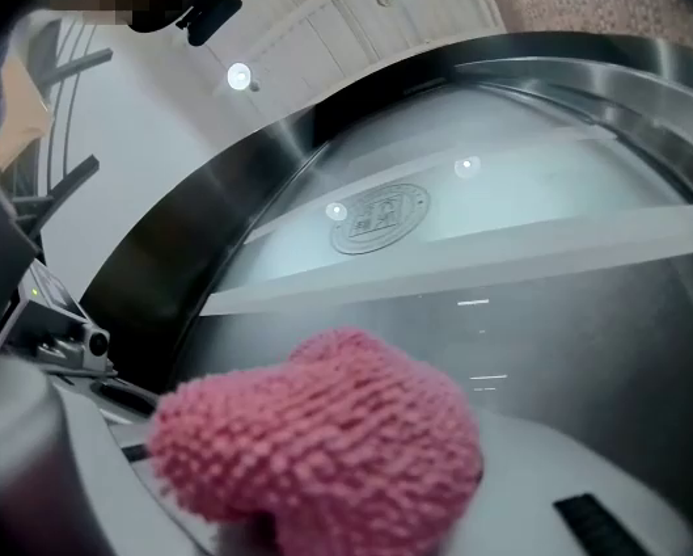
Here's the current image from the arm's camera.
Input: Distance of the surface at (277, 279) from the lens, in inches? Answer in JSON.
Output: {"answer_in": 9.9}
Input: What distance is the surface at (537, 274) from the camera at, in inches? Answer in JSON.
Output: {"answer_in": 3.5}
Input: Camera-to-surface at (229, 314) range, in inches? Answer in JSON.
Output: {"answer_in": 10.6}
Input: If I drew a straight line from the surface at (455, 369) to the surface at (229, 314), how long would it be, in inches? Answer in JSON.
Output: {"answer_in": 11.5}
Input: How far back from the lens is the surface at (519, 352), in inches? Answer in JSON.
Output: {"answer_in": 3.0}
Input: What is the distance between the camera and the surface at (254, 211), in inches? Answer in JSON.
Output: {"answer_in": 22.8}
